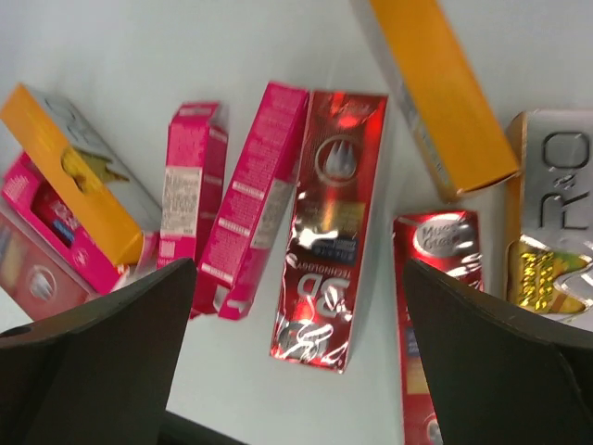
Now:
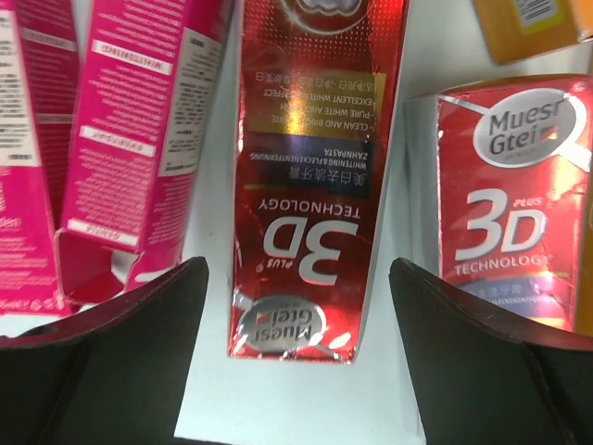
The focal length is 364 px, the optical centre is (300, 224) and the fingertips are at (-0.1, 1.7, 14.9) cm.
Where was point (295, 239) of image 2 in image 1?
[315, 287]
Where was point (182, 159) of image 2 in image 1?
[262, 240]
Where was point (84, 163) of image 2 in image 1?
[216, 237]
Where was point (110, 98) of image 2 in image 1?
[235, 206]
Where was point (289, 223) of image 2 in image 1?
[312, 278]
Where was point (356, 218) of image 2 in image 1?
[348, 278]
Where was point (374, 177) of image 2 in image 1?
[358, 255]
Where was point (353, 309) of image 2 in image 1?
[344, 335]
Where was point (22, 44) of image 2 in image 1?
[202, 181]
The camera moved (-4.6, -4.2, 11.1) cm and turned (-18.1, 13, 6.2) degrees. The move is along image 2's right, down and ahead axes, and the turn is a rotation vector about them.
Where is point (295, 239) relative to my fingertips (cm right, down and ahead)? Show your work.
Match in image 1: (315, 287)
Lens distortion: small
Corrected for the turn = (315, 287) rotated by (18.1, -13, -6.2) degrees = (232, 173)
Parallax in y = 173 - 239 = -66 px
Pixels from centre = 173 - 224 = -51 px
Depth = (focal length * move down - pixels from centre * move ahead) / parallax = (364 * (-4.2) - (-51) * 11.1) / (-66) = (-1528.8 - (-566.1)) / (-66) = -962.7 / (-66) = 14.6 cm
Right of the camera = (x - centre x) * depth / focal length = (295 - 300) * 14.6 / 364 = -0.2 cm
Down from the camera = (y - centre y) * depth / focal length = (239 - 224) * 14.6 / 364 = 0.6 cm
Offset = (right, down, depth) - fingertips = (-0.2, 0.6, 14.6) - (-0.1, 1.7, 14.9) = (-0.1, -1.1, -0.3) cm
Would closing now pinch that exact spot? maybe
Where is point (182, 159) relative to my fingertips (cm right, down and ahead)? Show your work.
Match in image 1: (262, 240)
Lens distortion: small
Corrected for the turn = (262, 240) rotated by (18.1, -13, -6.2) degrees = (167, 129)
Parallax in y = 129 - 159 = -30 px
Pixels from centre = 129 - 224 = -95 px
Depth = (focal length * move down - pixels from centre * move ahead) / parallax = (364 * (-4.2) - (-95) * 11.1) / (-30) = (-1528.8 - (-1054.5)) / (-30) = -474.3 / (-30) = 15.8 cm
Right of the camera = (x - centre x) * depth / focal length = (182 - 300) * 15.8 / 364 = -5.1 cm
Down from the camera = (y - centre y) * depth / focal length = (159 - 224) * 15.8 / 364 = -2.8 cm
Offset = (right, down, depth) - fingertips = (-5.1, -2.8, 15.8) - (-0.1, 1.7, 14.9) = (-5.0, -4.5, 0.9) cm
Would closing now pinch that exact spot? no
